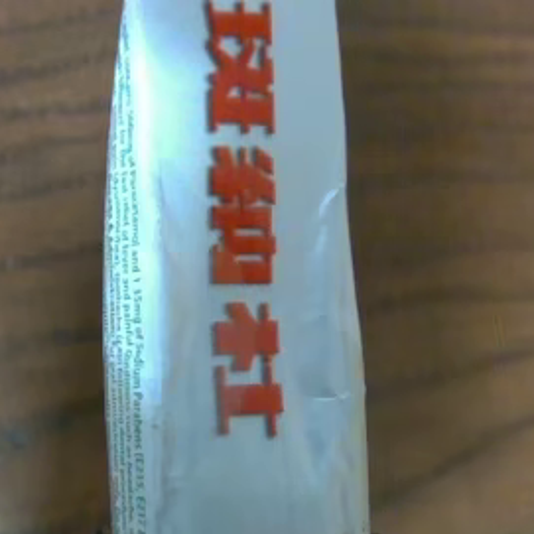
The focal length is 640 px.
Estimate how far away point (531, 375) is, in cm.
13.1
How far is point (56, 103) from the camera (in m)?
0.114
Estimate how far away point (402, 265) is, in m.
0.126
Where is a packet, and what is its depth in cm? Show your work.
Pixel: (233, 355)
Edges: (104, 359), (358, 350)
Size in pixels = √((358 - 104)² + (359 - 350)²) = 254 px
Actual size ≈ 3.4 cm
Distance = focal length × actual size / size in pixels = 640 × 3.4 / 254 = 8.6 cm
